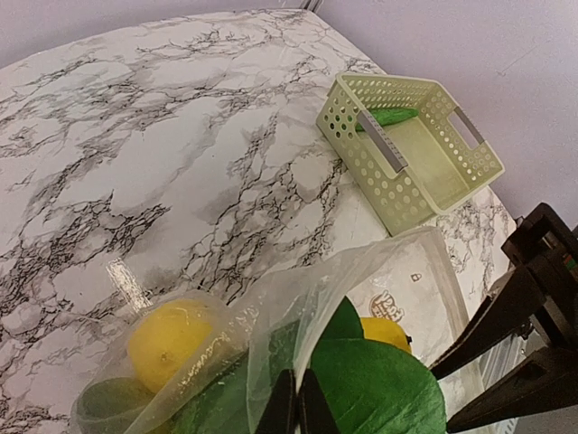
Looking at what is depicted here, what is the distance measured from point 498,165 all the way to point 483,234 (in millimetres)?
125

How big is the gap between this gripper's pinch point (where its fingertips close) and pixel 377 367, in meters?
0.029

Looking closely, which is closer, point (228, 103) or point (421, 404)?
point (421, 404)

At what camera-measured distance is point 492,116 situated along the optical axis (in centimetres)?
52.0

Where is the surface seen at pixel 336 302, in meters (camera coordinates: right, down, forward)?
(0.016, 0.031, 0.114)

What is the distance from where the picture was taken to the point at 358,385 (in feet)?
0.309

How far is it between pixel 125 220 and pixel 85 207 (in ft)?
0.138

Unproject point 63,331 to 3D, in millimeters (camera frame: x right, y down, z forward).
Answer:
(-178, 83, 178)

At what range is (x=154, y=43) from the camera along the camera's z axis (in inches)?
14.12

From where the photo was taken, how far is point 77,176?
23.6cm

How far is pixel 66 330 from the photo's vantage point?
17.9 centimetres

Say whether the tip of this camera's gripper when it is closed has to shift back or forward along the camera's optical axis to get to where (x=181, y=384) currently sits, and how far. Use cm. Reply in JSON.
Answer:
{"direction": "forward", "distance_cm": 4.0}

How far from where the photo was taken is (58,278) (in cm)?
19.3

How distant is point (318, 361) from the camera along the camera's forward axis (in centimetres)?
10.2

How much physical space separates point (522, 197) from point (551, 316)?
0.608 meters

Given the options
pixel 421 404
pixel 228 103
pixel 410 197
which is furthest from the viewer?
pixel 228 103

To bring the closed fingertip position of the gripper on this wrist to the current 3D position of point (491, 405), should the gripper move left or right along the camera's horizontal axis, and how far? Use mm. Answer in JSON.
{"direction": "right", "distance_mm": 97}

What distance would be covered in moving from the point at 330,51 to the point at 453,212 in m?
0.382

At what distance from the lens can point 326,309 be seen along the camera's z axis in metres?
0.110

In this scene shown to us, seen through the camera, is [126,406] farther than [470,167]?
No

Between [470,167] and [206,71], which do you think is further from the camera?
[470,167]

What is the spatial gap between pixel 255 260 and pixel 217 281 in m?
0.041

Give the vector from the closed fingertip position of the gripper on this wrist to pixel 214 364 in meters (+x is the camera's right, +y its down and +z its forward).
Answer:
(-0.042, 0.019, 0.047)

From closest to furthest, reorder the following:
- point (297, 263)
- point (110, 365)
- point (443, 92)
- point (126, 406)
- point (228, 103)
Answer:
point (126, 406) < point (110, 365) < point (297, 263) < point (228, 103) < point (443, 92)

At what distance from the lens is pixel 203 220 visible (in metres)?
0.272

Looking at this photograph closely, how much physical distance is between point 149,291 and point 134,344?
81 millimetres

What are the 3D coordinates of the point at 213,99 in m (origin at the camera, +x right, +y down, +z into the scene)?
(-0.101, -0.154, 0.349)
